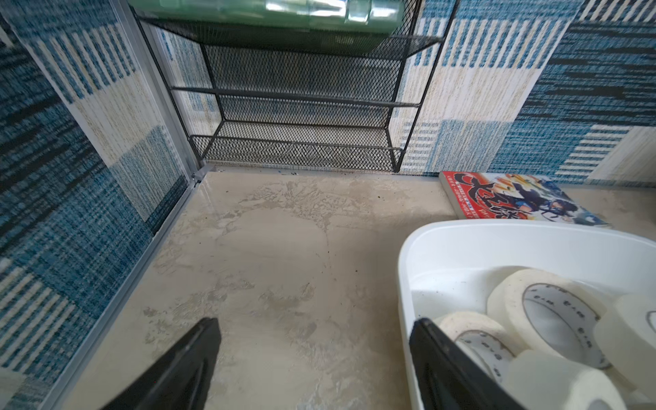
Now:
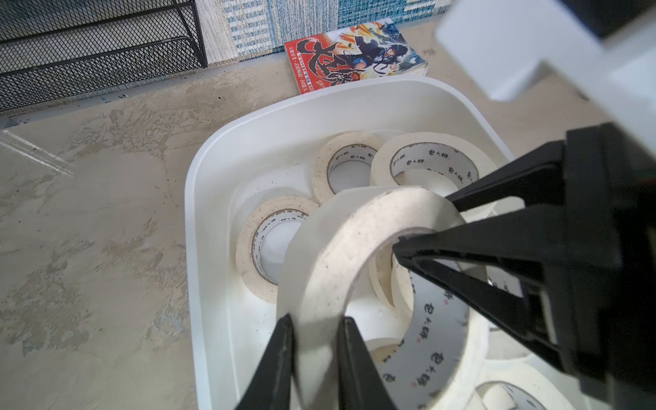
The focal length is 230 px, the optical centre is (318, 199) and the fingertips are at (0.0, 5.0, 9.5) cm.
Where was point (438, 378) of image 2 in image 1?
out of view
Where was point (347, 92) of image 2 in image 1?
[543, 229]
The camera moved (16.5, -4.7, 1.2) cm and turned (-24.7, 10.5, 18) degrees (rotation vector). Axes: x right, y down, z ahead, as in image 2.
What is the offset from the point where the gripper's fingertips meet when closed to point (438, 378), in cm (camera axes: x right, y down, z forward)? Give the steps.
Same point in image 1: out of view, so can't triangulate
Estimated depth: about 11.0 cm
Right of the camera: about 5.8 cm
Down from the camera: about 8.1 cm
From the fingertips = (right, down, depth) - fingertips = (5.8, 8.1, 11.0) - (0.0, 5.0, 9.5) = (5.8, 3.1, 1.5) cm
Would closing now pinch that exact spot? no
